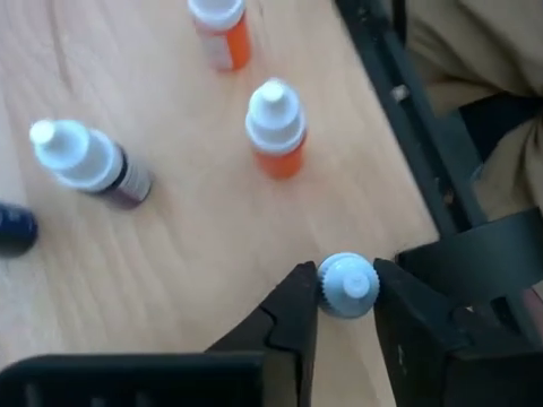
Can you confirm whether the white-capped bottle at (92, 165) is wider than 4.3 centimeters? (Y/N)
N
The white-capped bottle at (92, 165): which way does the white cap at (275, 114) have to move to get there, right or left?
left
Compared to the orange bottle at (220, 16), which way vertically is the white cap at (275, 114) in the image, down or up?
down
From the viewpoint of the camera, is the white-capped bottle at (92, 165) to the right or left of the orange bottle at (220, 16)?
left
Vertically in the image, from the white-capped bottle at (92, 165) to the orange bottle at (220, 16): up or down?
up
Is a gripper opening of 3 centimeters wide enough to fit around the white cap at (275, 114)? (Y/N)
Y
